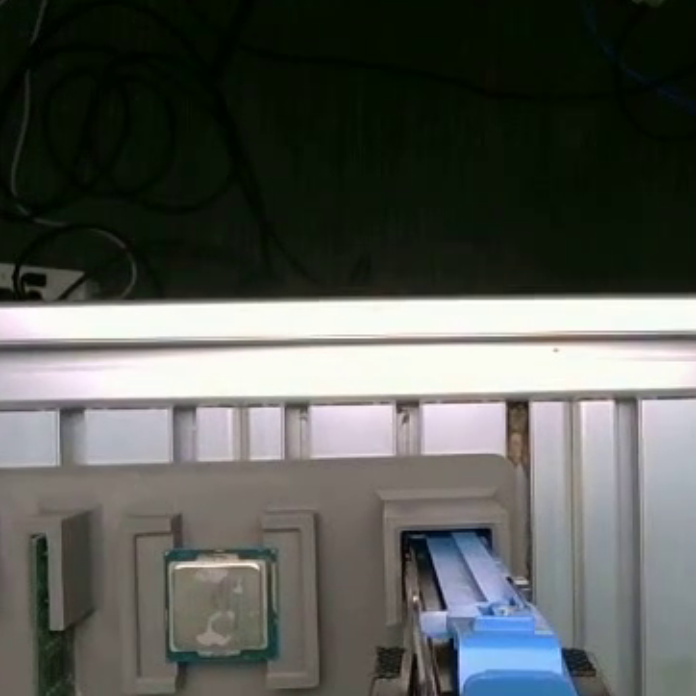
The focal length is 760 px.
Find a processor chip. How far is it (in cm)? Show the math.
Location: (222, 589)
Edges: (219, 551), (222, 661)
Span in pixels = √((222 − 219)² + (661 − 551)²) = 110 px
Physical span ≈ 3.6 cm
Depth = focal length × physical span ÷ span in pixels = 760 × 3.6 ÷ 110 = 24.9 cm
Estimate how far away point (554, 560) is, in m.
0.275
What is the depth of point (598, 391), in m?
0.277
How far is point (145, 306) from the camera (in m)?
0.269
